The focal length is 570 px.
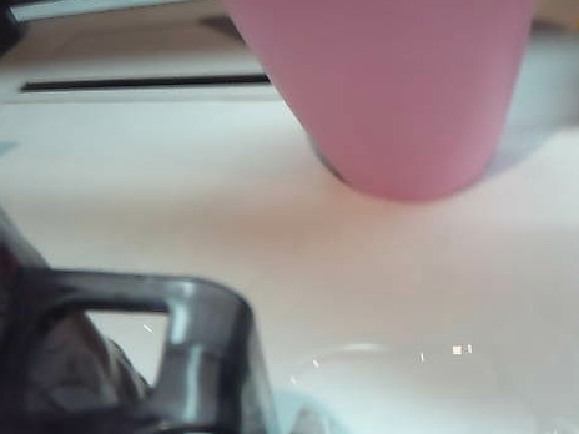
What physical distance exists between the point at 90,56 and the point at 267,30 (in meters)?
0.367

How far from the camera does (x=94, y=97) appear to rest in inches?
18.54

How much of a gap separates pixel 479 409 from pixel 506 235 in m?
0.081

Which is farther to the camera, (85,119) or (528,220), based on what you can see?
(85,119)

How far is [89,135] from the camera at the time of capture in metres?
0.427

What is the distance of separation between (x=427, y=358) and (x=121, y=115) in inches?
12.28

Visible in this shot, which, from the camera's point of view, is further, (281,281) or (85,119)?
(85,119)

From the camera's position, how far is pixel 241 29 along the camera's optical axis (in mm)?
240

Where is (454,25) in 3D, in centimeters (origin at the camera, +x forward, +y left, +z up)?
(19.3, -5.6, 6.5)

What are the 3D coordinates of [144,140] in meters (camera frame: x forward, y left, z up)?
(0.396, 0.099, 0.052)

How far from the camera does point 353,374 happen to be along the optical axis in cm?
21.6

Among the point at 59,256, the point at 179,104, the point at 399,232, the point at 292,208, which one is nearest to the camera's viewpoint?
the point at 399,232

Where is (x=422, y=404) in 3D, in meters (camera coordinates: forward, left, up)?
(0.198, -0.047, -0.067)

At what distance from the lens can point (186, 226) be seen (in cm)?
31.4

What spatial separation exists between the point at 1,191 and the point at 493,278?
341mm

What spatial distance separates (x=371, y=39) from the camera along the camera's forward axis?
200mm

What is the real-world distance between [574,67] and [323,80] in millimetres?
159

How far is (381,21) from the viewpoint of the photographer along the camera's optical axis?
0.194 metres

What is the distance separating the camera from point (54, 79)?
52.6 cm

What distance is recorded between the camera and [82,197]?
36.9cm

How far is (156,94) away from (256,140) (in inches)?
5.01

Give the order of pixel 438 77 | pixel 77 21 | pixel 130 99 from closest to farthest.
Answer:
pixel 438 77 → pixel 130 99 → pixel 77 21

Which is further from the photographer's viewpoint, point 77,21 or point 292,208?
point 77,21
